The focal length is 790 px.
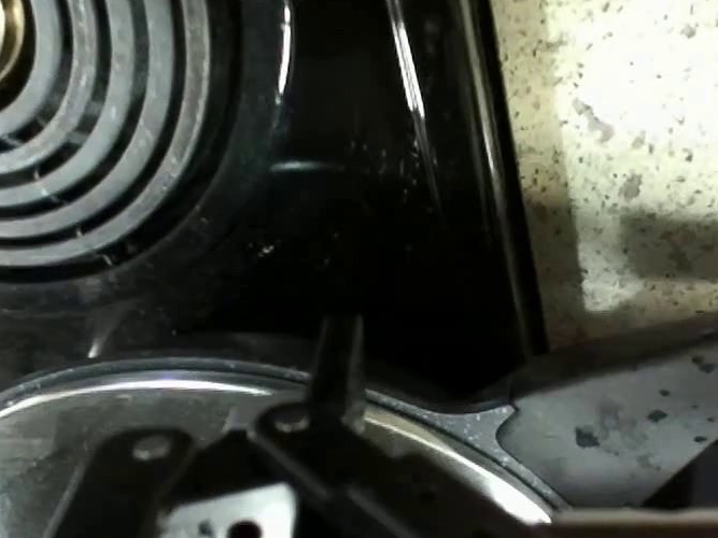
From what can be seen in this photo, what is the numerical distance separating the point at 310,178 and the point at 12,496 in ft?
0.454

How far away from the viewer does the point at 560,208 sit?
31.9 cm

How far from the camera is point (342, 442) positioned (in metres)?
0.112

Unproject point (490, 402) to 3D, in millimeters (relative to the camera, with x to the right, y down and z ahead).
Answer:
(38, 38, 223)

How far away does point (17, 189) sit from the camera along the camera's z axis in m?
0.283

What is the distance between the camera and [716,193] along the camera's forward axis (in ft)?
0.992

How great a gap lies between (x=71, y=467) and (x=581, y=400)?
6.03 inches

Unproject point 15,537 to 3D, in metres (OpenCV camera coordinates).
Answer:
(-0.110, 0.087, 0.268)

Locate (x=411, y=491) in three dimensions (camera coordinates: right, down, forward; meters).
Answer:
(0.006, 0.026, 0.092)

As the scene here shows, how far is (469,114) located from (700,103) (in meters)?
0.104

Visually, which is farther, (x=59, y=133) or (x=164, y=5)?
(x=59, y=133)

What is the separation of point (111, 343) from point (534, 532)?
0.269 m

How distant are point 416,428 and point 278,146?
105 millimetres

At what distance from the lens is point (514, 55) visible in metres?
0.291

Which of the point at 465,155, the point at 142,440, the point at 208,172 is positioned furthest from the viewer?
the point at 208,172

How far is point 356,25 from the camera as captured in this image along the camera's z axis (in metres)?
0.241

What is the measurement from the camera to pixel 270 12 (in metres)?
0.243

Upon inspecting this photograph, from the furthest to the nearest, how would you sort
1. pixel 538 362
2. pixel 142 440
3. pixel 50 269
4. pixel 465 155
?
pixel 50 269 > pixel 465 155 > pixel 538 362 > pixel 142 440

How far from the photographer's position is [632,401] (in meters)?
0.206

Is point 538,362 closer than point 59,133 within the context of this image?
Yes

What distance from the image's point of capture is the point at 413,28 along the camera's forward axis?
23.5cm

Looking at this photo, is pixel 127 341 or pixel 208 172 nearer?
pixel 208 172

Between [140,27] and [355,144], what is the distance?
74 mm
